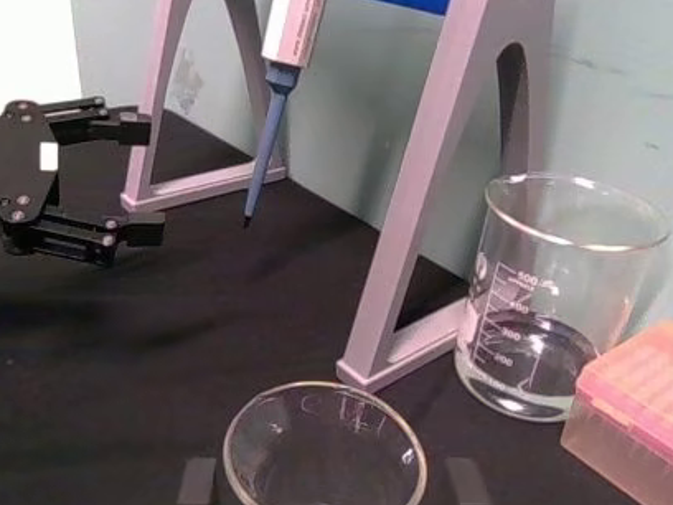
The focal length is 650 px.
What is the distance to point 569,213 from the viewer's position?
0.387 metres

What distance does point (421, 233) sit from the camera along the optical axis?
1.143 ft

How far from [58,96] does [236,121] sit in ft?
1.577

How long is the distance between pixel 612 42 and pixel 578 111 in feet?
0.144

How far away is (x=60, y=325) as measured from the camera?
1.324ft

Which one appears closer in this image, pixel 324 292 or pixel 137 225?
pixel 137 225

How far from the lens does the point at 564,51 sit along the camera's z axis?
402 mm

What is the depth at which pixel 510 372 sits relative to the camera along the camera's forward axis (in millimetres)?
363

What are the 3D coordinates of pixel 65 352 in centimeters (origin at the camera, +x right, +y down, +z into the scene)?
(-16.5, 6.1, 38.3)

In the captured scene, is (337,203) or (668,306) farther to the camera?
(337,203)

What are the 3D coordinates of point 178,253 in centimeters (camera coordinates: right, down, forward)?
(-12.2, 0.1, 49.9)

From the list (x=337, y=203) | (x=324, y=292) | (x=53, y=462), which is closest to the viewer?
(x=53, y=462)

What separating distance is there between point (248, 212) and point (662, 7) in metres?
0.260

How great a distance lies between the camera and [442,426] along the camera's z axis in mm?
363

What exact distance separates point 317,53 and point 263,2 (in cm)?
8.4

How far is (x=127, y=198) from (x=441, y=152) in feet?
1.048

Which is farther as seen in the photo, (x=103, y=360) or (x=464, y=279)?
(x=464, y=279)

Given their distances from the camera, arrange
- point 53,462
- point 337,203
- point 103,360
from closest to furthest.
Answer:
point 53,462
point 103,360
point 337,203

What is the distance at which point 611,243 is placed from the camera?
1.185 feet

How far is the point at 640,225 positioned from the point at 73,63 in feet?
3.058

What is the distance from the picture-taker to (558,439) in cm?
36.1

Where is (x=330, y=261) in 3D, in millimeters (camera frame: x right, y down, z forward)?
(-5, 7, 512)

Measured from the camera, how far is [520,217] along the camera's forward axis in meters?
0.388
